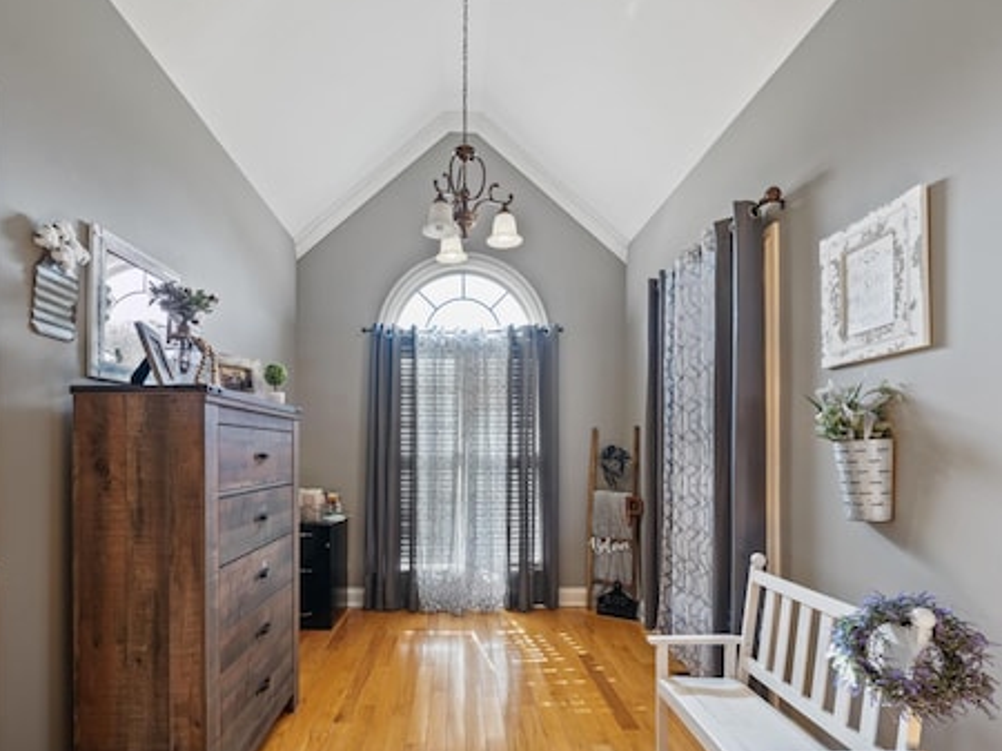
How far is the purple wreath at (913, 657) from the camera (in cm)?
133.7
